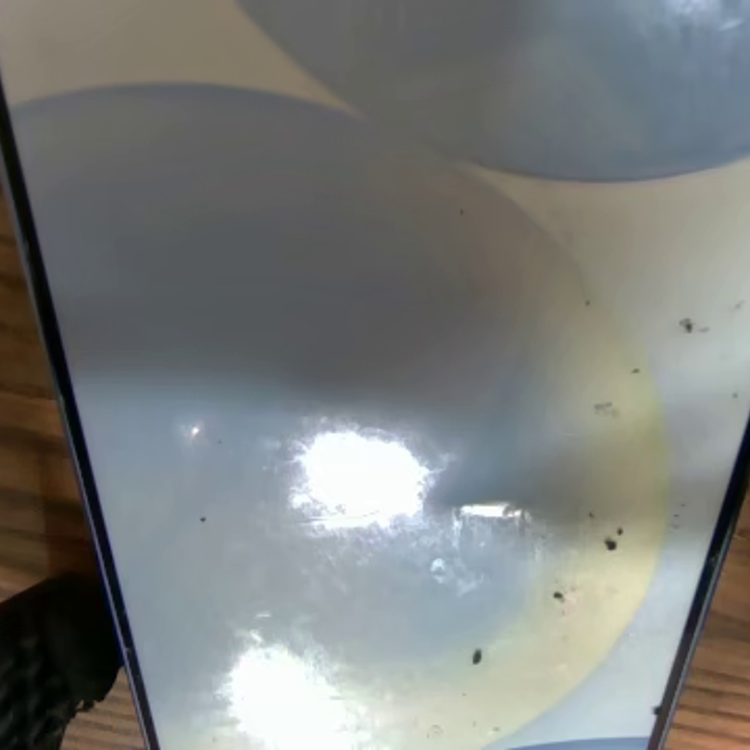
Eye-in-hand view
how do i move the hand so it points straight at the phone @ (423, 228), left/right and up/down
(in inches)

right 0.1, up 2.2

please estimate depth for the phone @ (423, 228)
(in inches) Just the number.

2.7

